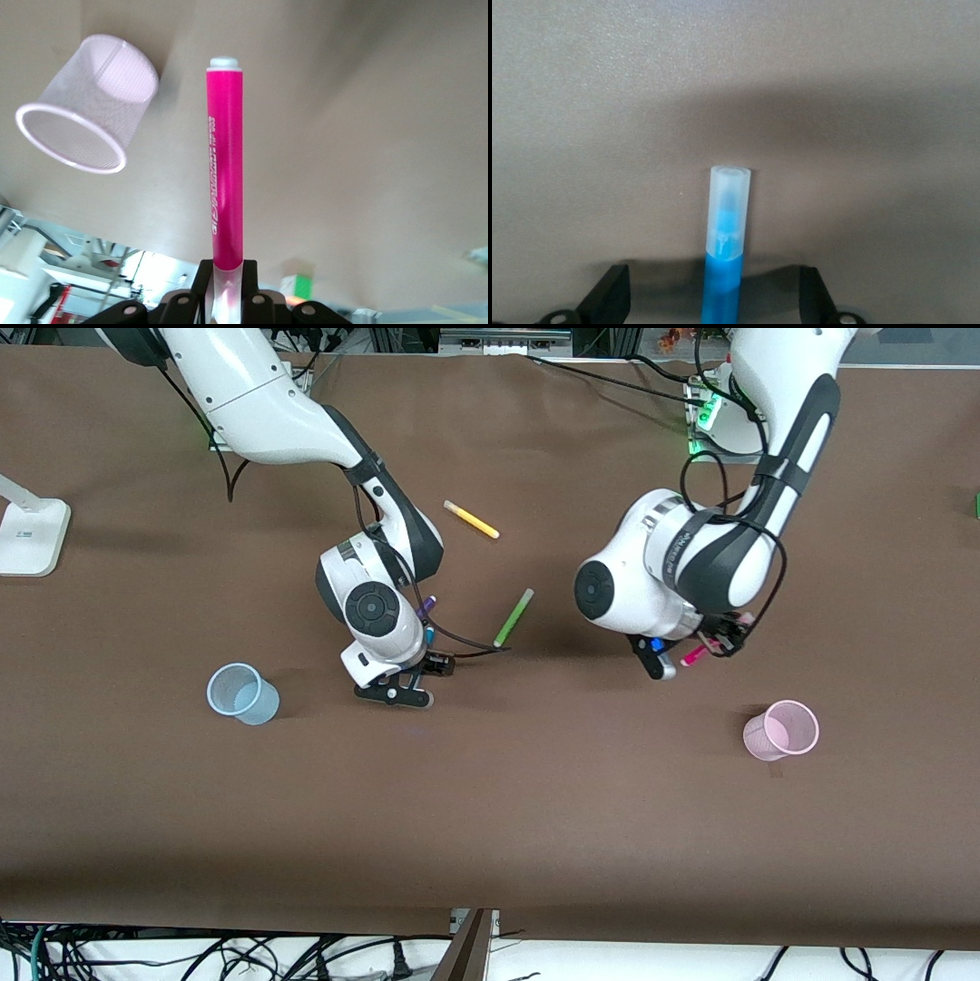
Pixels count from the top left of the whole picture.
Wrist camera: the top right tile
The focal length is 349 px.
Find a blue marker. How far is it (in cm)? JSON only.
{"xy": [722, 287], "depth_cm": 14.2}
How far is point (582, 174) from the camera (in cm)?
14.5
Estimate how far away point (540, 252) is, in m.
0.153
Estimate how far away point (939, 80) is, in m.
0.133
